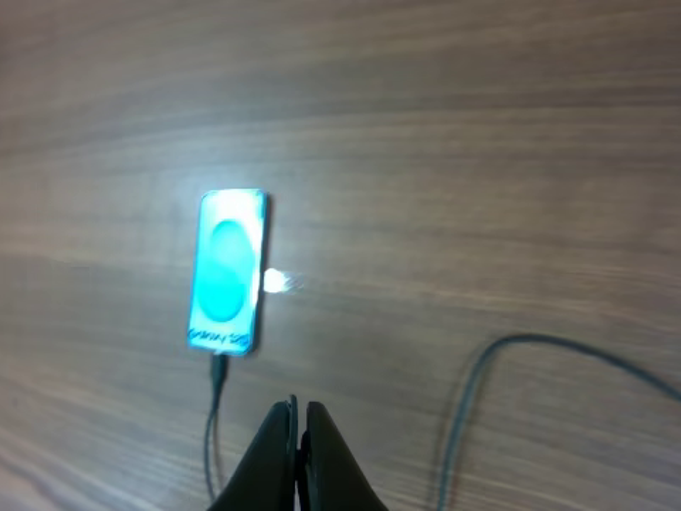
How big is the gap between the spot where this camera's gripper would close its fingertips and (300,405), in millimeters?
300

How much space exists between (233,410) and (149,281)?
15.5cm

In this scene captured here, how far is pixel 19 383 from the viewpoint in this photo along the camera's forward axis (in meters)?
0.489

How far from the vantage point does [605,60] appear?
0.342 metres

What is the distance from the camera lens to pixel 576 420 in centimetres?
31.7

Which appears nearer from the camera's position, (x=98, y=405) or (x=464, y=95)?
(x=464, y=95)

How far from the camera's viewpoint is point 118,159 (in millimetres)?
484

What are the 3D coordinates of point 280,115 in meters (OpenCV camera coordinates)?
(-0.057, -0.130, 0.424)

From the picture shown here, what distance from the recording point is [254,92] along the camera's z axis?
436mm

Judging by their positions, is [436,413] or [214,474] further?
[214,474]

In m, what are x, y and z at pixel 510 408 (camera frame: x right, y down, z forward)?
(0.117, 0.106, 0.330)

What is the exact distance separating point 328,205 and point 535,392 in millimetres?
210

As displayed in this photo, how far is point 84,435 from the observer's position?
44.9cm

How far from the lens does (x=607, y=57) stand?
1.119 feet

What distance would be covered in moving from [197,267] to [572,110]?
0.332 m

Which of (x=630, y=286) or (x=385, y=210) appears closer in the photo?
(x=630, y=286)

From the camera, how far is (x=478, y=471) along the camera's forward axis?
331 mm

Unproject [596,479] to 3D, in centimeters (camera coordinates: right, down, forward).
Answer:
(16.3, 14.3, 30.9)

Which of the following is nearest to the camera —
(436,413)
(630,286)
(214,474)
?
(630,286)

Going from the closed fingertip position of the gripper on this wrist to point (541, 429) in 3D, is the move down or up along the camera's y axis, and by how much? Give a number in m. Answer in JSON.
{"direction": "down", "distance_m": 0.083}

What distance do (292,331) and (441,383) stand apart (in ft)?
0.415

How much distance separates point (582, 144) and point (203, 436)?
38.6 centimetres

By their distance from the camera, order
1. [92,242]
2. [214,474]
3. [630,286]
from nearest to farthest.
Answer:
[630,286], [214,474], [92,242]

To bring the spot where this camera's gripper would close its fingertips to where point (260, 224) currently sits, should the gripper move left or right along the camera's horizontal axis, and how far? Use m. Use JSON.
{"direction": "left", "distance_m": 0.063}

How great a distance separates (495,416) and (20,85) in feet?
2.182

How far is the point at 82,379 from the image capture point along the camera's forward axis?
0.459 m

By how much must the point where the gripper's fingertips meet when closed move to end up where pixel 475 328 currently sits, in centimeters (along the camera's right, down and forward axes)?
(10.6, 1.9, 25.0)
